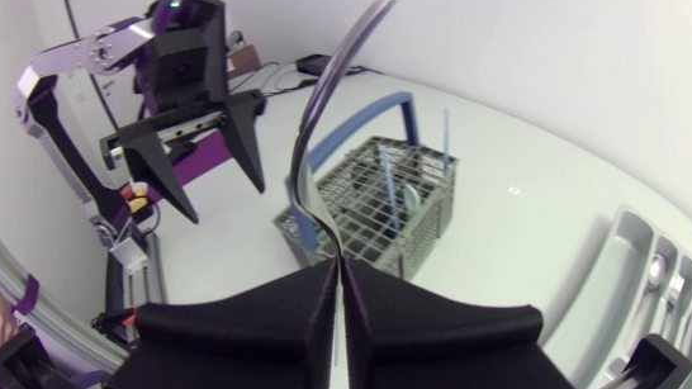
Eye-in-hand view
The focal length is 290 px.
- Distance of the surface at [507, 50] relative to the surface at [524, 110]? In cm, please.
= 16.4
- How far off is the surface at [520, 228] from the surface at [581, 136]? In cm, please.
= 35.6
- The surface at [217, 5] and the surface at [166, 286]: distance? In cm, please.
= 47.2
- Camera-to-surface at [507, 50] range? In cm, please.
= 56.6
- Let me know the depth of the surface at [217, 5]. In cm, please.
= 20.2
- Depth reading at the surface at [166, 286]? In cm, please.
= 44.1
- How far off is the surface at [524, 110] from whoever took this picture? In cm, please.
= 62.3
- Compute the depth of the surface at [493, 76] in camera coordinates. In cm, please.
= 64.7
